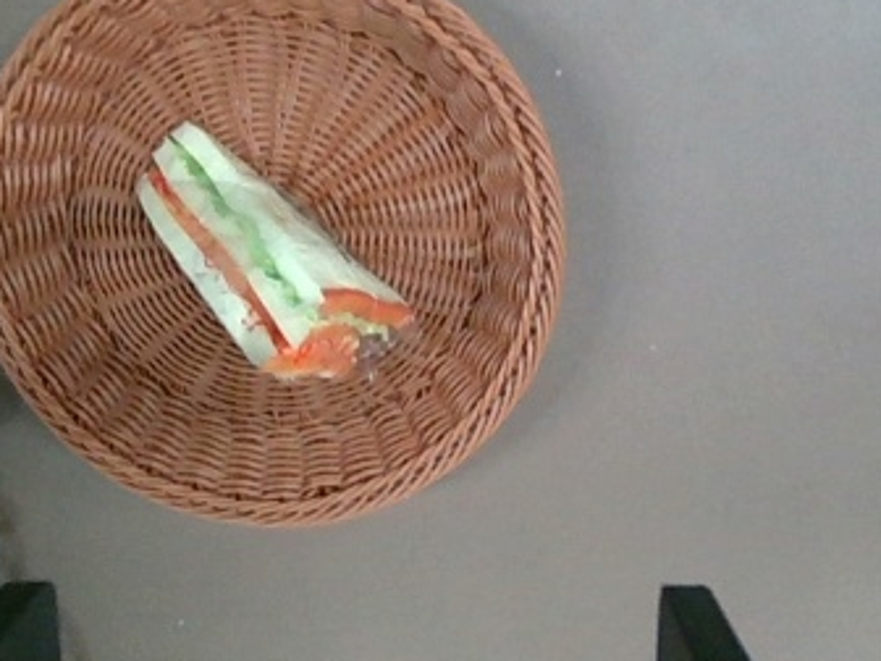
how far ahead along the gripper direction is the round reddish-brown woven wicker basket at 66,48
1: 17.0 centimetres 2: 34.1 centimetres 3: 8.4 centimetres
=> 2
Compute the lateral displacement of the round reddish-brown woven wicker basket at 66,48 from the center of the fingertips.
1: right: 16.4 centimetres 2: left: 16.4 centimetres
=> 2
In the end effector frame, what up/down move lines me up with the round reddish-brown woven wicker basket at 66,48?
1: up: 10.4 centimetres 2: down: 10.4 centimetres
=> 1
